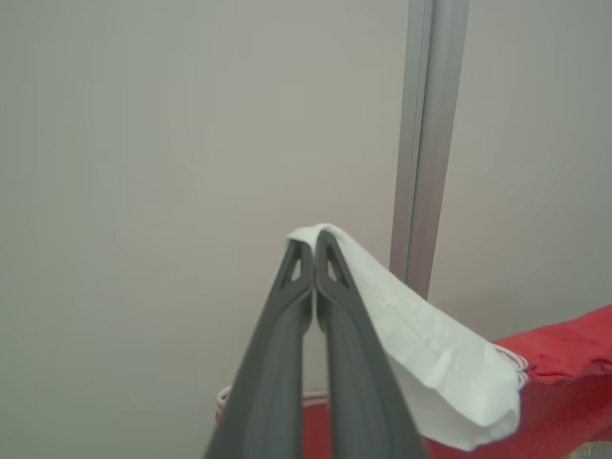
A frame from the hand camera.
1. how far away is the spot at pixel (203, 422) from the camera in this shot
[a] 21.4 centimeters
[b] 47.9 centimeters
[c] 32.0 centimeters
[b]
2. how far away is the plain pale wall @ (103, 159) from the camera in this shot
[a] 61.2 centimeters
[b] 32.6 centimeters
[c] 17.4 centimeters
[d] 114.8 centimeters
[b]
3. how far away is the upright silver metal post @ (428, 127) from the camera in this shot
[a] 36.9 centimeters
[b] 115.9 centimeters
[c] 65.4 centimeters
[a]
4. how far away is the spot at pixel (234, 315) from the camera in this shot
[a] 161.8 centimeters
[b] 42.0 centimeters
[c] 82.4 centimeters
[b]
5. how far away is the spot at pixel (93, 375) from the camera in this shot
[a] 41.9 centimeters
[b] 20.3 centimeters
[a]
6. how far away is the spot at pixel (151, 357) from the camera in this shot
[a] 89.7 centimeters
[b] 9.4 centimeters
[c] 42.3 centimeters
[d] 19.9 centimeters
[c]
